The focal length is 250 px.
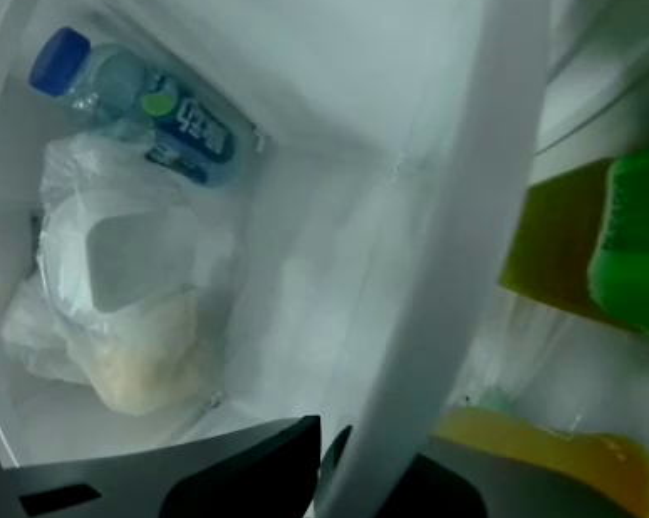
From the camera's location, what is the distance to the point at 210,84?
0.183 metres

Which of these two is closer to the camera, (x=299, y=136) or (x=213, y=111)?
(x=213, y=111)

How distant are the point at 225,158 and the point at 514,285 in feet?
0.967

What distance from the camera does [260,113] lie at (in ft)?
0.762

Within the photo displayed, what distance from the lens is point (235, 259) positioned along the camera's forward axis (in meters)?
0.328

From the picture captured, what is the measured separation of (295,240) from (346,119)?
0.150 metres

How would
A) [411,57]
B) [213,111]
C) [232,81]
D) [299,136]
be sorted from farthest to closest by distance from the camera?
[299,136] → [213,111] → [232,81] → [411,57]

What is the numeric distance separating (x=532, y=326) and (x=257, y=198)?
0.362 meters

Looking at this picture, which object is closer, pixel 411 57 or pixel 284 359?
pixel 411 57

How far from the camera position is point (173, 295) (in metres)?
0.220

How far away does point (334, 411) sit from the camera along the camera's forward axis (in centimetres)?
31.1

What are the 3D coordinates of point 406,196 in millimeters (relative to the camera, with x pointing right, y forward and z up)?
(92, 278, 71)

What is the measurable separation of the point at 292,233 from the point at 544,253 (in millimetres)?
255

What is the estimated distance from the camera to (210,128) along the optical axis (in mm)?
209

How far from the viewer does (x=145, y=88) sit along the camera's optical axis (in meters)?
0.138

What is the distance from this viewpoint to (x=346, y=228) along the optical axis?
0.975 feet

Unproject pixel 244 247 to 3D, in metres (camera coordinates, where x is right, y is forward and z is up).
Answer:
(-0.105, 0.326, 0.016)

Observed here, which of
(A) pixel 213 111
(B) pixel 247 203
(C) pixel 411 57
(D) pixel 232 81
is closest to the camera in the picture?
(C) pixel 411 57

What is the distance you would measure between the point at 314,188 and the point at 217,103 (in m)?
0.141

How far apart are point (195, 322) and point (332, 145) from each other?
253 millimetres

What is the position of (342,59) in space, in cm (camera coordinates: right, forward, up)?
(1.0, 13.4, 12.1)

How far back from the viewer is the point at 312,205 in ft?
0.997
